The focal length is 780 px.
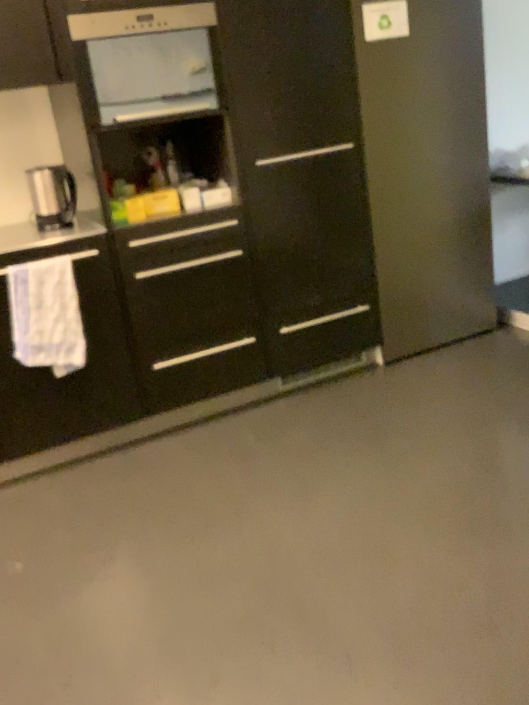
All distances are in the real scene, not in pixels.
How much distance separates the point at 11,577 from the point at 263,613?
0.85 metres

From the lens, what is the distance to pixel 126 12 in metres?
2.72

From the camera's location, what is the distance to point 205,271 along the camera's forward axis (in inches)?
123

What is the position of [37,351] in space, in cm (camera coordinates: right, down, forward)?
(-83, -1, 288)

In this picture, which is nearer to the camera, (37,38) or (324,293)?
(37,38)

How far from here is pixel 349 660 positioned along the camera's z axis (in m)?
1.95

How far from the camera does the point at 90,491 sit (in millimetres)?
2945

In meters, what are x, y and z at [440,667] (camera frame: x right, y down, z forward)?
(0.42, 0.75, 1.89)

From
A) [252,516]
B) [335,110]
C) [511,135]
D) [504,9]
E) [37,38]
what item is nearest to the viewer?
[252,516]

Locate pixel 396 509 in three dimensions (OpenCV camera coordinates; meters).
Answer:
(0.43, 0.51, 2.54)

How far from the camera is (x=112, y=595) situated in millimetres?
2330

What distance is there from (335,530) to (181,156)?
5.76ft

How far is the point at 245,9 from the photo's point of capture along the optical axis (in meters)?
2.90

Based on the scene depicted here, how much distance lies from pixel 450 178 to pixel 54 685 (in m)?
2.61

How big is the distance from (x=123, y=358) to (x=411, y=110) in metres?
1.63

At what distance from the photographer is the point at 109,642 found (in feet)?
7.03

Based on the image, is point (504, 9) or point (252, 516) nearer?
point (252, 516)

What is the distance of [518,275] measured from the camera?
4.58 meters

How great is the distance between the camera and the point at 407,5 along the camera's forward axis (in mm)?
3166

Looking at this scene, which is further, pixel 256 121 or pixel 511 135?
pixel 511 135

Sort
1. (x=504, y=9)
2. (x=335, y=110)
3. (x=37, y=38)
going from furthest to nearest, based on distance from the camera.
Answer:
1. (x=504, y=9)
2. (x=335, y=110)
3. (x=37, y=38)

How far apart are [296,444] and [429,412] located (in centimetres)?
57

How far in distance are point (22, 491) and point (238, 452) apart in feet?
2.72
